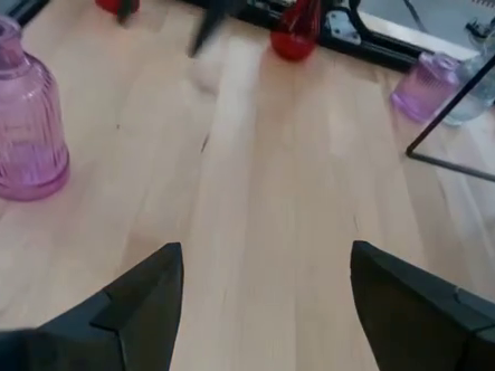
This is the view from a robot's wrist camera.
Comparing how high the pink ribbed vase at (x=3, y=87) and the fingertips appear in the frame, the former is higher.
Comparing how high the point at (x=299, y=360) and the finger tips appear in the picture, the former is lower.
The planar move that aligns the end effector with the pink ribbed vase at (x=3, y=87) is 0.146 m to the left and 0.043 m up.
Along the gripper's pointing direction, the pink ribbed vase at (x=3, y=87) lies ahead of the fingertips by 0.131 m.
